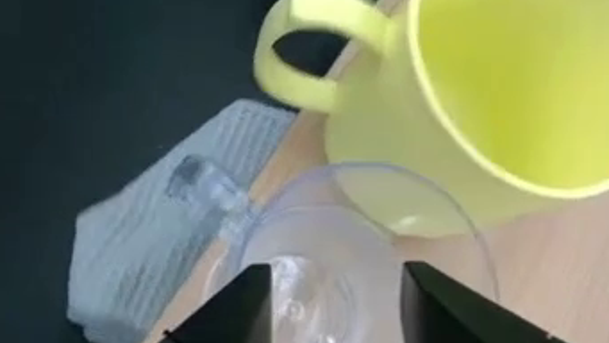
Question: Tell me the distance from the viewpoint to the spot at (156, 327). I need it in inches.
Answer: That's 8.1 in.

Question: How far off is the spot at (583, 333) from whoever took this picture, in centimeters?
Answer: 25.8 cm, roughly.

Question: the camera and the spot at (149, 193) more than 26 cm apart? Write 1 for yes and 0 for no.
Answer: 1

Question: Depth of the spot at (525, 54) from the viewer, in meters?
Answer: It's 0.209 m away.

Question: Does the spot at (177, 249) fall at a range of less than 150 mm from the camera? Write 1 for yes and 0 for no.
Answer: 0

